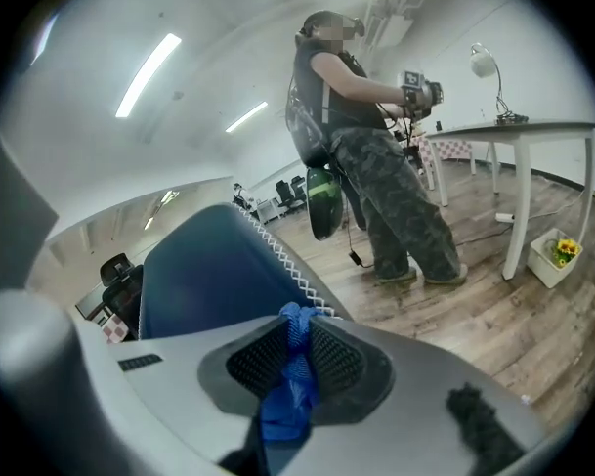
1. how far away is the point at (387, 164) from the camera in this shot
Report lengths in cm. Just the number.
47.4
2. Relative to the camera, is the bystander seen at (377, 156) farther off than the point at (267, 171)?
no
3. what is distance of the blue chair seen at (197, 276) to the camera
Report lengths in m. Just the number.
0.177
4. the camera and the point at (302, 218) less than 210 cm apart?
no
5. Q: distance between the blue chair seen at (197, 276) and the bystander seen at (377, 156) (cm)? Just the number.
64.2
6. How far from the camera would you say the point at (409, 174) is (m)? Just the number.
0.476
